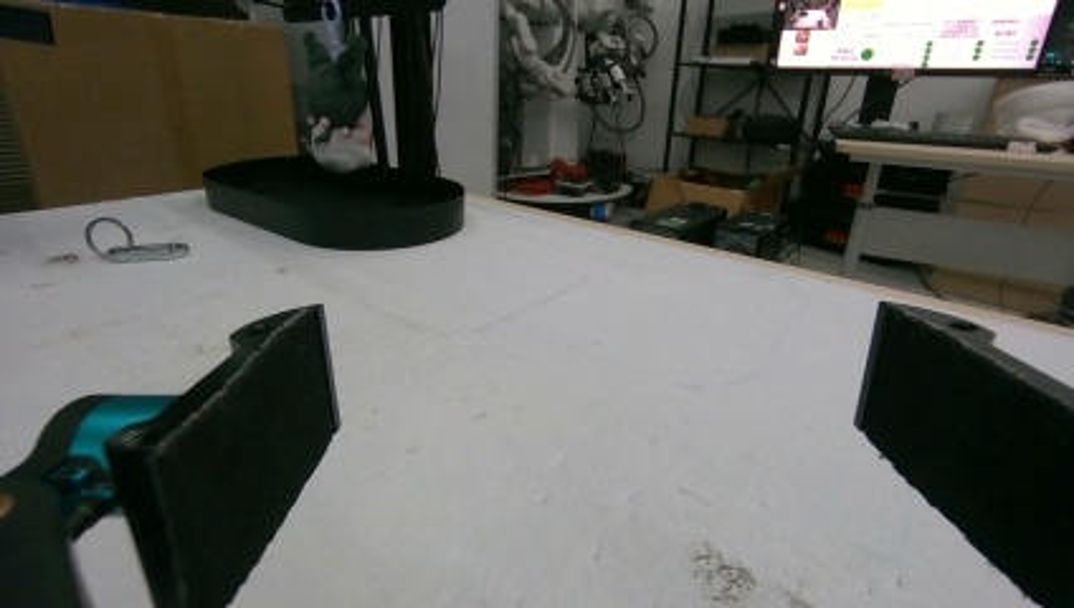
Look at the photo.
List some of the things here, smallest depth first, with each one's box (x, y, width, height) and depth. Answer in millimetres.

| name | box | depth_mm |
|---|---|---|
| wooden desk | [0, 193, 1074, 415] | 236 |
| grey plush toy | [304, 33, 68, 139] | 511 |
| black oval tray | [203, 157, 261, 94] | 566 |
| black keyboard | [828, 124, 228, 28] | 1254 |
| computer monitor | [770, 0, 291, 76] | 1427 |
| wooden desk | [836, 139, 238, 147] | 1540 |
| cardboard box | [0, 0, 296, 208] | 1581 |
| cardboard box | [646, 167, 154, 48] | 2402 |
| cardboard box | [712, 43, 58, 20] | 2738 |
| cardboard box | [686, 117, 49, 20] | 2924 |

